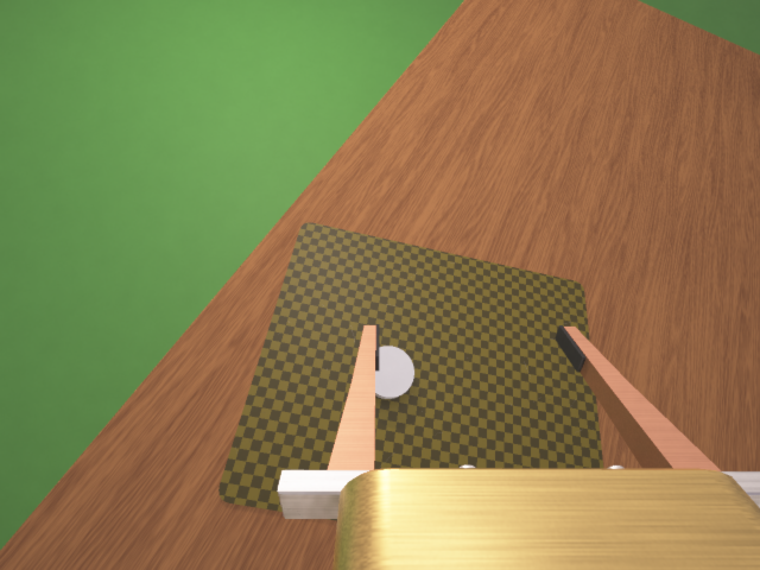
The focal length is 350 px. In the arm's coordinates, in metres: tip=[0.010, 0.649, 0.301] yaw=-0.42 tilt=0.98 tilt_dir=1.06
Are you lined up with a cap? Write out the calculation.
Cap: pixel (393, 373)
Spot straight below the gripper: (374, 406)
Error right in the picture ≈ 0.019 m
Error up in the picture ≈ 0.035 m
Picture right, in the arm's axes = (cos(yaw), sin(yaw)) = (cos(-0.42), sin(-0.42)) = (0.913, -0.408)
Picture up, in the arm's axes = (-sin(yaw), cos(yaw)) = (0.408, 0.913)
Move = error right × picture right + error up × picture up = 0.019 × (0.913, -0.408) + 0.035 × (0.408, 0.913) = (0.032, 0.024) m
Target = tip + move = (0.010, 0.649) + (0.032, 0.024) = (0.042, 0.673) m
Distance to move = √(0.032² + 0.024²) = 0.040 m
Lined up (within 0.02 m)? 0.040 ≥ 0.02, so no
